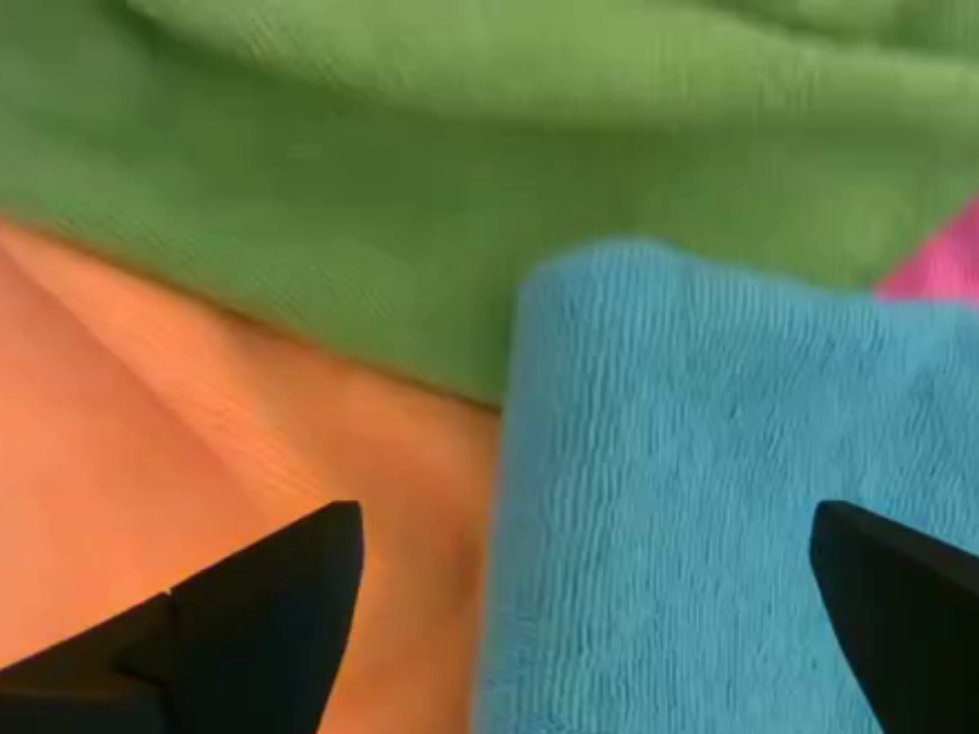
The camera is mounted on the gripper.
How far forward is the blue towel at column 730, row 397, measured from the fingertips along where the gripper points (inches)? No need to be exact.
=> 2
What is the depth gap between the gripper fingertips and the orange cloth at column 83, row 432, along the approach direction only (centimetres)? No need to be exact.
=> 4
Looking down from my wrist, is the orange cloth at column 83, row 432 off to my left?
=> yes
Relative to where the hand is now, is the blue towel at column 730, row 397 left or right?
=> right
